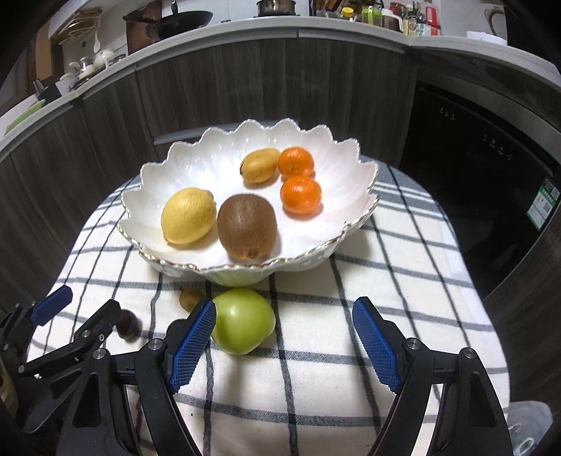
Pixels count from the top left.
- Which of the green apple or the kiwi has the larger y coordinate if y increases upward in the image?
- The kiwi.
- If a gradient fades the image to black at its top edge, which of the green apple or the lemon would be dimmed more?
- The lemon.
